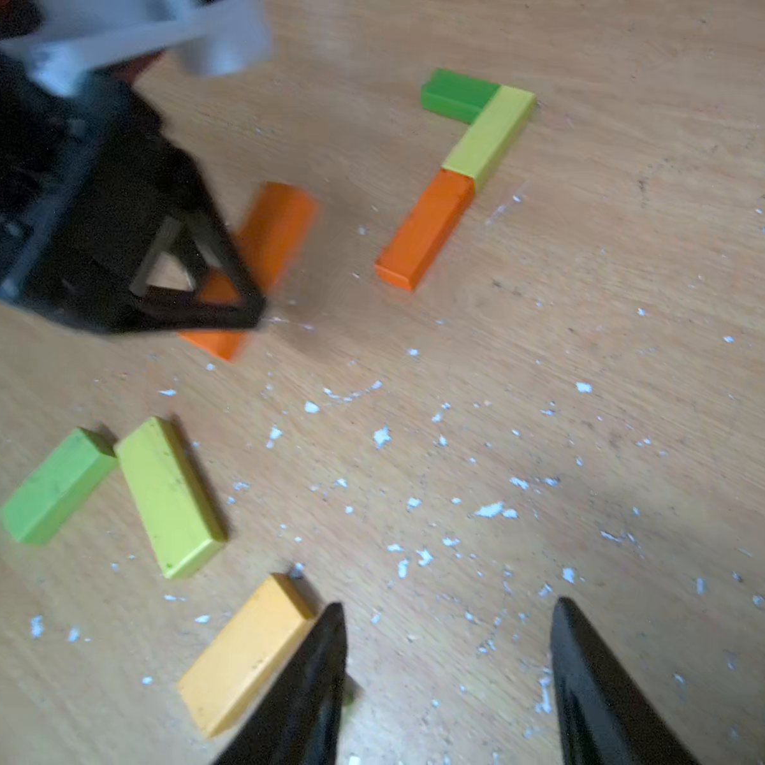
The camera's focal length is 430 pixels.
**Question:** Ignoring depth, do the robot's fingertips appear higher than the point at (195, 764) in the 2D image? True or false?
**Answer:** True.

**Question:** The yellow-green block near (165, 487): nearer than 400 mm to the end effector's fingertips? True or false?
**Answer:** True.

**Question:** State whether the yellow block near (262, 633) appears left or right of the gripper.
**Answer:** Left, no doubt.

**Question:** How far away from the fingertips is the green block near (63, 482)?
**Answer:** It measures 273 mm.

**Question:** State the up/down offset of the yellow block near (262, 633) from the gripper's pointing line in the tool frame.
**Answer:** Go 101 mm down.

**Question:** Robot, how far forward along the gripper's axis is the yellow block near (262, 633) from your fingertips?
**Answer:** 67 mm from the fingertips.

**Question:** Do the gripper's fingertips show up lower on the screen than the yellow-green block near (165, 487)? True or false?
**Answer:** True.

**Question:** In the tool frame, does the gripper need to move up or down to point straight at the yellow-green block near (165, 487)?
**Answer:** Move the gripper down.

